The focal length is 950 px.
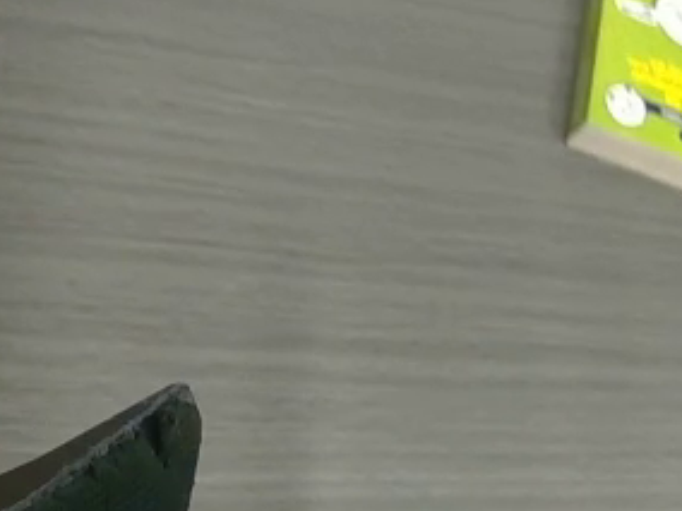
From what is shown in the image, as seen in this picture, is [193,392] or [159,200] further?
[159,200]

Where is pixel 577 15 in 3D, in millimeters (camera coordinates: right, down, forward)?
(126, -128, 492)

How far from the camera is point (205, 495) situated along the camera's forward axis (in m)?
0.364

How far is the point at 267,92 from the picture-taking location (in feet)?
1.413

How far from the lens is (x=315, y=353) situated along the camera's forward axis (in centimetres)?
39.3

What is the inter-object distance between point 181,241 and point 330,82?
0.103 meters

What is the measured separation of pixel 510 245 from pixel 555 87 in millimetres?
94

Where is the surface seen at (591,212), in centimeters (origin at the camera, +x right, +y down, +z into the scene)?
(12.3, -2.2, 45.1)

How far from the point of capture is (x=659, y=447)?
415mm

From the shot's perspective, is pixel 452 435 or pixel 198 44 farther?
pixel 198 44

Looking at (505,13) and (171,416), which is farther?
(505,13)

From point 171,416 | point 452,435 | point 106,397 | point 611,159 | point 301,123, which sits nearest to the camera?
point 171,416

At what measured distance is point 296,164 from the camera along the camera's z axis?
42.2cm

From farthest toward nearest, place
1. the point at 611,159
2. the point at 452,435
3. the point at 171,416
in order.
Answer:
the point at 611,159 > the point at 452,435 > the point at 171,416

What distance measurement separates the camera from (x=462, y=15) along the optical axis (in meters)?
0.473

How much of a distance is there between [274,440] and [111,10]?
0.642ft

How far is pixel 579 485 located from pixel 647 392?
0.059 meters

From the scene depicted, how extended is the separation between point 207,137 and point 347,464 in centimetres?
14.9

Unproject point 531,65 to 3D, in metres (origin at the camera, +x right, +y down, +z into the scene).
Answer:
(0.097, -0.096, 0.473)

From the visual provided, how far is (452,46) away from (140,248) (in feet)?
0.594

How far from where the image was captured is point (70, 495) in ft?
0.356

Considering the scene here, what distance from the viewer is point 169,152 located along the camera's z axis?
1.342ft

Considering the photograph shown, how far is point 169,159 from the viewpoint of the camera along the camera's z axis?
408mm
